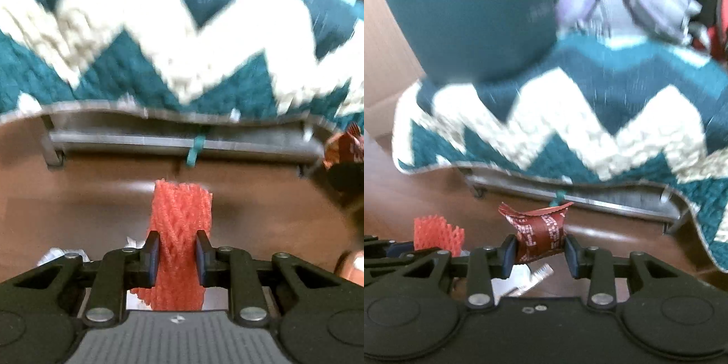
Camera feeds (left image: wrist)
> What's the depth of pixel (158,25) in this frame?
20.8 centimeters.
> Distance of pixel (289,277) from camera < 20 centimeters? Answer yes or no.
Yes.
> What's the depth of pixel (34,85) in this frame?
25.8 centimeters.
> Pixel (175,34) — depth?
21.9 centimeters.
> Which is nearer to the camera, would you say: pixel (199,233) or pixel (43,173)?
Pixel (199,233).
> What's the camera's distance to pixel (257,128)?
46.6 centimeters.
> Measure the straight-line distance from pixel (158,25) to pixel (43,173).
38.0 centimeters.
